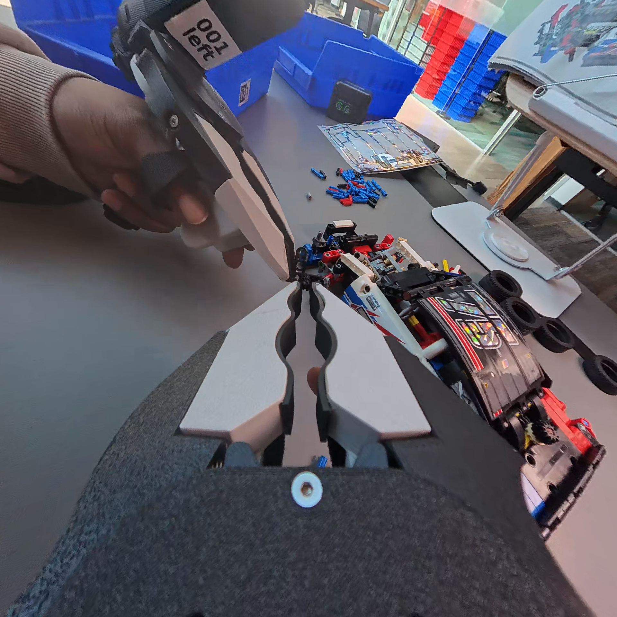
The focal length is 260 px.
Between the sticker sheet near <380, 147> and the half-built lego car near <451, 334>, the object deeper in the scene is the sticker sheet.
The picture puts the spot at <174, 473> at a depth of 5.5 centimeters.
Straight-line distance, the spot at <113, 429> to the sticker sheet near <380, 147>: 54.1 centimeters.
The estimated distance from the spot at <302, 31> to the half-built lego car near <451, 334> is 76.8 centimeters.
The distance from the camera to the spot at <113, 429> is 14.7 centimeters.
